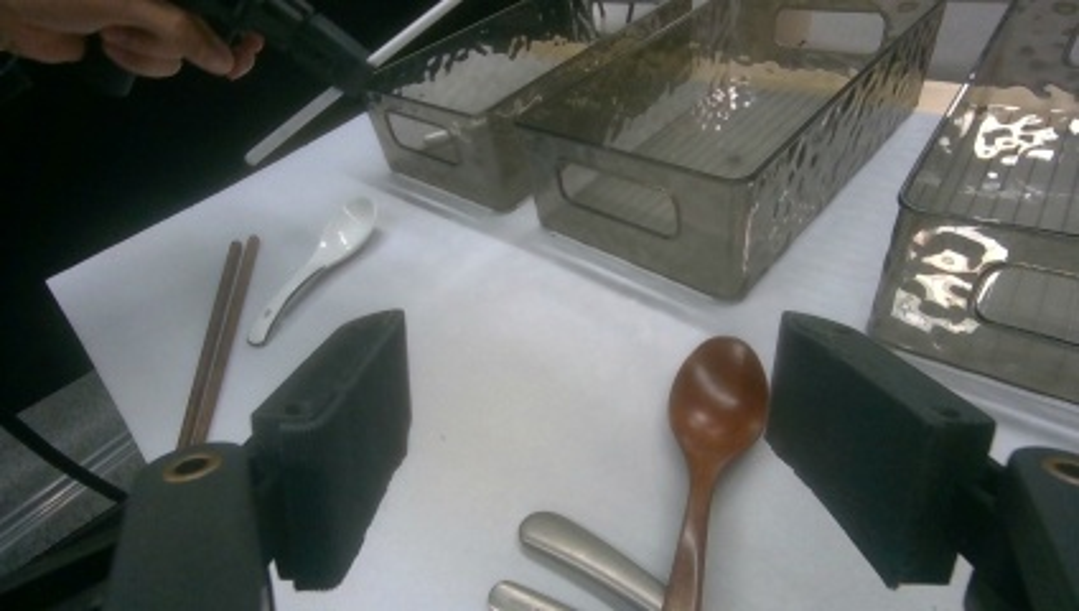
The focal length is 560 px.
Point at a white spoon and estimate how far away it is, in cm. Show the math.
Position in the image: (347, 232)
Opposite edges: (253, 327), (373, 206)
Apparent size = √((373 - 253)² + (327 - 206)²) = 170 px
Physical size ≈ 11.9 cm
Distance from the camera = focal length × physical size / apparent size = 560 × 11.9 / 170 = 39.2 cm
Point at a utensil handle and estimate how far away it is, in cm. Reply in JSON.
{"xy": [553, 535], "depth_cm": 21.5}
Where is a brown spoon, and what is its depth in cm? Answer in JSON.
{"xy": [721, 383], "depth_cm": 23.8}
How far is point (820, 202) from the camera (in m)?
0.32
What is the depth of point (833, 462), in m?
0.08
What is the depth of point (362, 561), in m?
0.23
